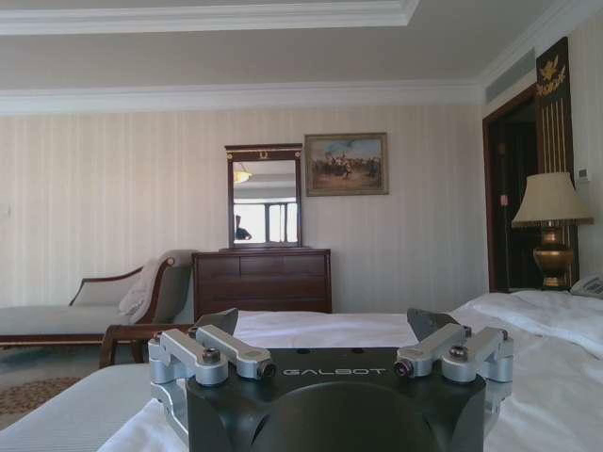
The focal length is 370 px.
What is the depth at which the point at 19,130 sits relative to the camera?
11.683 feet

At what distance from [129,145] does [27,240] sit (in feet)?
4.360

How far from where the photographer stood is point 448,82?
3.595 m

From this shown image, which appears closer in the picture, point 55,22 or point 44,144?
point 55,22

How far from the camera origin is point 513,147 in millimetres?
3402

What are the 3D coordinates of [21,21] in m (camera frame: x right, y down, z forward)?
(-2.003, -1.496, 2.615)

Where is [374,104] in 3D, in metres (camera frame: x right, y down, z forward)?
(0.693, -1.246, 3.609)

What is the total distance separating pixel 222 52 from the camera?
9.721 feet

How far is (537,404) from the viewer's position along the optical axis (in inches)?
26.32

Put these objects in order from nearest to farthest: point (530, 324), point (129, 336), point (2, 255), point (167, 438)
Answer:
point (167, 438), point (530, 324), point (129, 336), point (2, 255)

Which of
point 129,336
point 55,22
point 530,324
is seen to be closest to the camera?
point 530,324

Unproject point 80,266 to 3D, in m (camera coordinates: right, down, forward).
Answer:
(-2.127, 0.328, 3.515)

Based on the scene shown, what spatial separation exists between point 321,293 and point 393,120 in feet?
6.022

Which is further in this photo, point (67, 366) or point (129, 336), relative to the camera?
point (67, 366)

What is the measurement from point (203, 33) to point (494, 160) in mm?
2741

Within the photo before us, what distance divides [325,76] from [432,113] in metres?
1.112

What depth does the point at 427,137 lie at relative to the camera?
3604 mm

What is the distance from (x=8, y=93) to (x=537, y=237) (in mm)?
5145

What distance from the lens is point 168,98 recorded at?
3.583 metres

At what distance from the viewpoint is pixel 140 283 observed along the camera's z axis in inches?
119.84

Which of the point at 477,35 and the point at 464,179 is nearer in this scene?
the point at 477,35

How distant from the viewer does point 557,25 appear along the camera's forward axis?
251.4 centimetres

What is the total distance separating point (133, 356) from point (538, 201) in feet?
9.803
